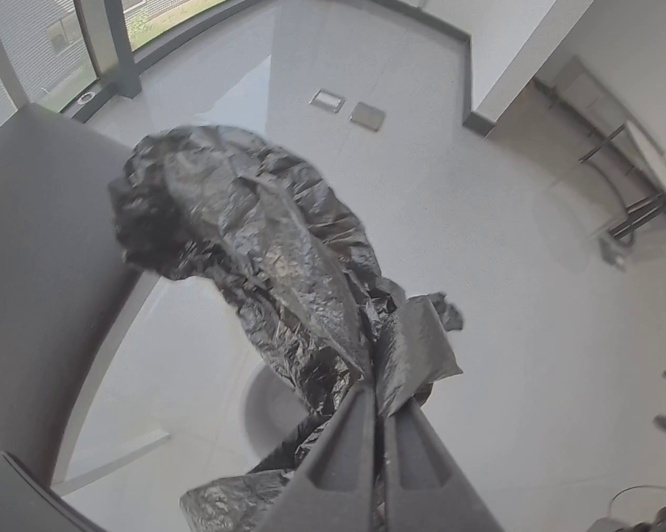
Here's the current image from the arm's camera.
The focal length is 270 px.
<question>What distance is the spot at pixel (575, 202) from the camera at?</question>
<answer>Seen from the camera, the spot at pixel (575, 202) lies at a depth of 108.6 cm.</answer>
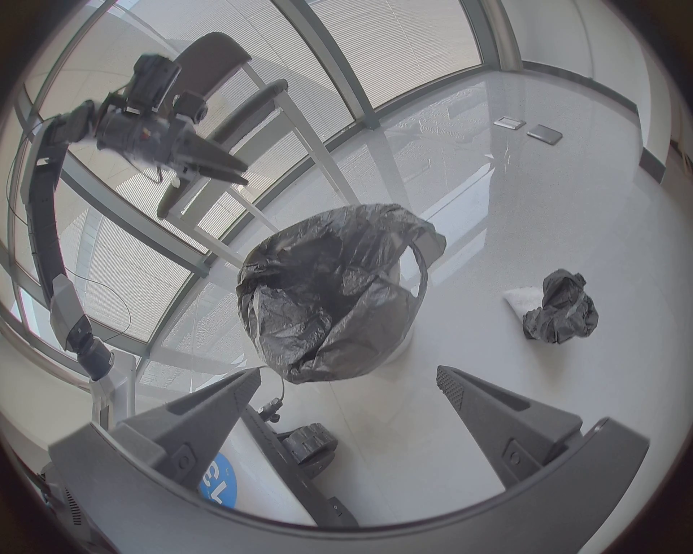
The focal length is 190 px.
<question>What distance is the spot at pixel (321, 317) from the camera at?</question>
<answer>Seen from the camera, the spot at pixel (321, 317) lies at a depth of 23.7 cm.</answer>
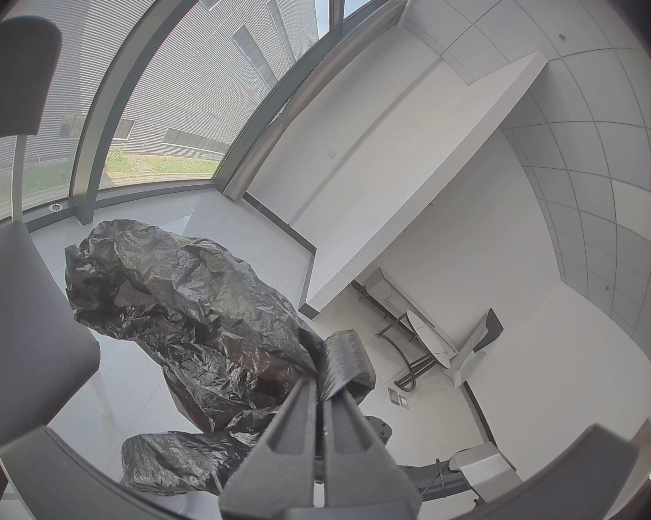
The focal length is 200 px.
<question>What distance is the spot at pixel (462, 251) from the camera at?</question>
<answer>Seen from the camera, the spot at pixel (462, 251) lies at a depth of 232.0 cm.</answer>
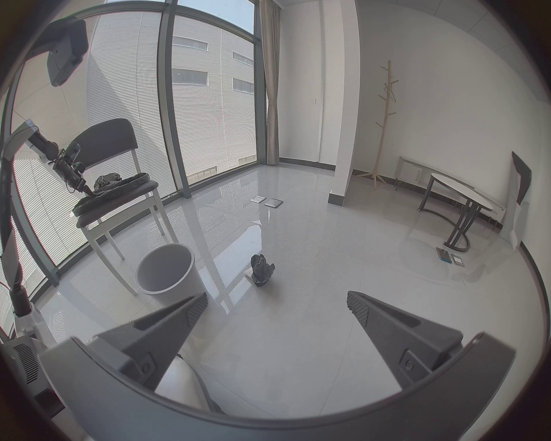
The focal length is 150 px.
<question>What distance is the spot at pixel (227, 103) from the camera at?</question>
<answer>Seen from the camera, the spot at pixel (227, 103) lies at a depth of 159.2 cm.</answer>
